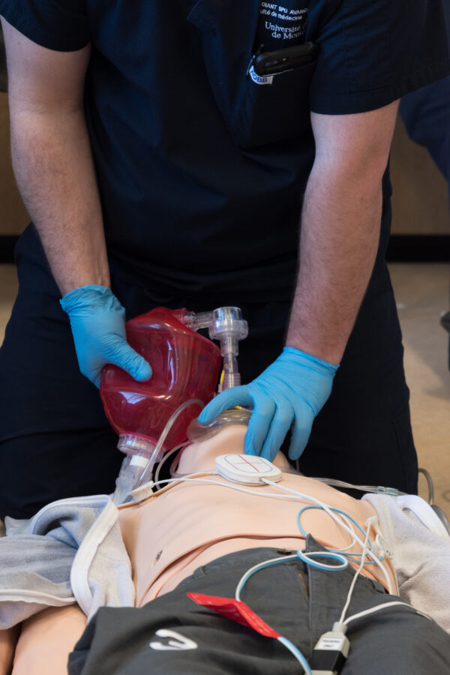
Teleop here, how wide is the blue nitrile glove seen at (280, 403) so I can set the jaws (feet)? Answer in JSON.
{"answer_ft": 0.4}

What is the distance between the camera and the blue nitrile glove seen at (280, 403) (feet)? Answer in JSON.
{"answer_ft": 5.1}

